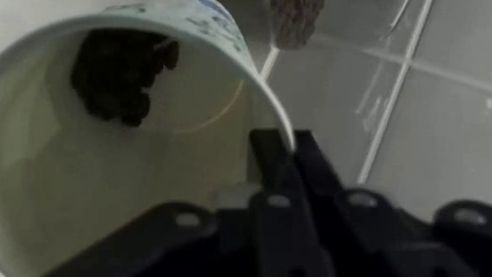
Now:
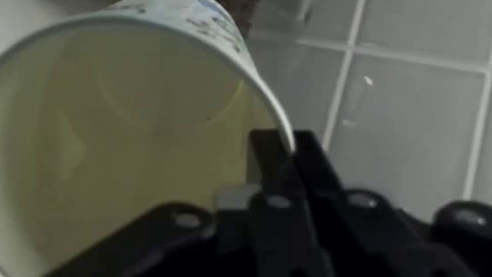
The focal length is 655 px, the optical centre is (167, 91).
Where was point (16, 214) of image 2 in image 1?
moved
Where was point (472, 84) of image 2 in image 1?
out of view
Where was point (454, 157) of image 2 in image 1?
out of view
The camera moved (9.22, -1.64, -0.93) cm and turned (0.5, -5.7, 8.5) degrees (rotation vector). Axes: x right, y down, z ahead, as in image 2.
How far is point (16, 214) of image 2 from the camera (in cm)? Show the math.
Match in image 1: it moved, so can't triangulate
Estimated depth ≈ 18.6 cm
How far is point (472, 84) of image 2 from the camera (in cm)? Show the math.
Match in image 1: out of view, so can't triangulate
Estimated depth ≈ 46.7 cm
